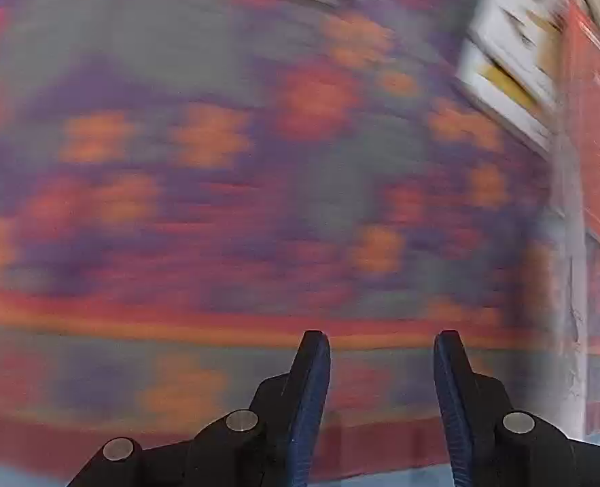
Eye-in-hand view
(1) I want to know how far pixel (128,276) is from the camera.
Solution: That's 14.9 centimeters.
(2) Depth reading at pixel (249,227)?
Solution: 16.9 centimeters, roughly.
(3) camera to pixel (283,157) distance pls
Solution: About 18.0 centimeters from the camera.
